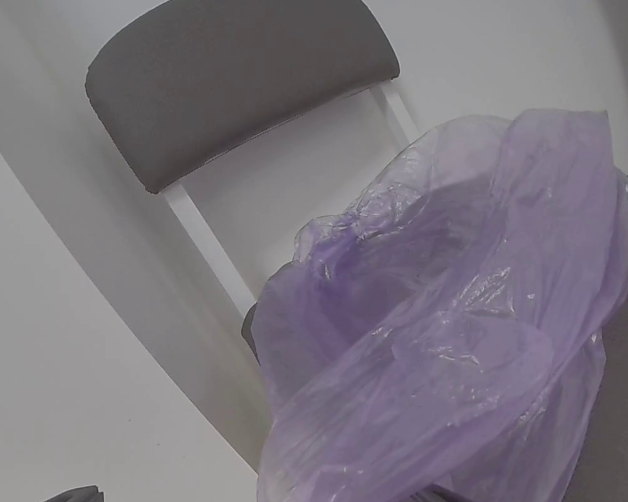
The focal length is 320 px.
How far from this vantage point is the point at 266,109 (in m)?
0.374

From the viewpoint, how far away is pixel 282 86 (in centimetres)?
38.1

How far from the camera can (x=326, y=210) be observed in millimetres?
535

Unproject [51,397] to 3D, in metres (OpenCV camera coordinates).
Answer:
(-0.221, 0.115, 0.196)

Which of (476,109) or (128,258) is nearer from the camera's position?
(128,258)

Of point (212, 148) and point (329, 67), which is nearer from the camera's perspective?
point (212, 148)

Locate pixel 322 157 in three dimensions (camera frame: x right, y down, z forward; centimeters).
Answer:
(1.5, -14.5, 51.6)

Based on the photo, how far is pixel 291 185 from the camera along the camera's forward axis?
51.0 cm

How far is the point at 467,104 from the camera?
57.7 cm

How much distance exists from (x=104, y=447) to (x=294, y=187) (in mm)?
433

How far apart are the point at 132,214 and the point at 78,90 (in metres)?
0.219

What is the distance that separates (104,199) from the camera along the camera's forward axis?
1.008 ft

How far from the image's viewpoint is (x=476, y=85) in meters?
0.574

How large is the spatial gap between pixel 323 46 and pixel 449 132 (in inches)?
8.63

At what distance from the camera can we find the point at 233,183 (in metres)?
0.483

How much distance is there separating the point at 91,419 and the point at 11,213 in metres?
0.185

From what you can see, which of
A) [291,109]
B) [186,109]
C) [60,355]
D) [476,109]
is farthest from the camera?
[476,109]

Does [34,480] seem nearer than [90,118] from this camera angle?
Yes

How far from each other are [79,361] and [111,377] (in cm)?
2.9

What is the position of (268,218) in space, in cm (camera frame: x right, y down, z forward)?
(-6.9, -5.2, 50.9)

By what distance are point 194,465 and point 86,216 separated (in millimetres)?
257

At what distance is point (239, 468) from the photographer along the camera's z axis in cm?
26.5

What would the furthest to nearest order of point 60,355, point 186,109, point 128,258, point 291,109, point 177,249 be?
point 177,249, point 291,109, point 186,109, point 128,258, point 60,355
